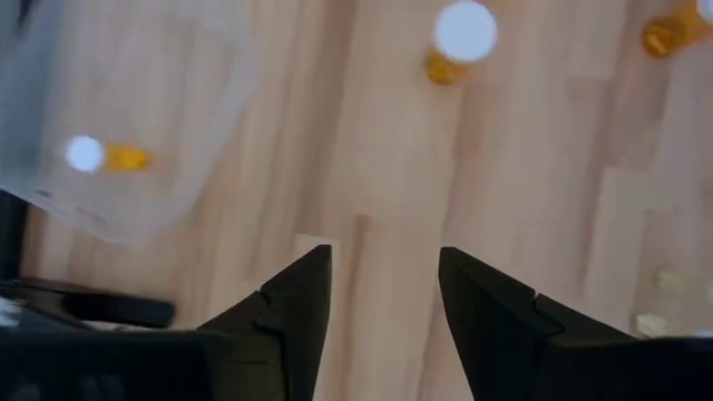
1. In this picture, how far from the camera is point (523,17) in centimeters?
~33.2 cm
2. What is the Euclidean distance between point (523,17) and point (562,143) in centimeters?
~12.3 cm
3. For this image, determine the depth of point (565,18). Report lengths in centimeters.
~33.3 cm
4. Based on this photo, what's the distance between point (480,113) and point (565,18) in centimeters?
~12.0 cm
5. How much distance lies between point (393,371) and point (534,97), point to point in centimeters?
~28.5 cm
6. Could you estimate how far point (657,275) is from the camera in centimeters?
~33.4 cm
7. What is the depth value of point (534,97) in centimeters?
~33.2 cm
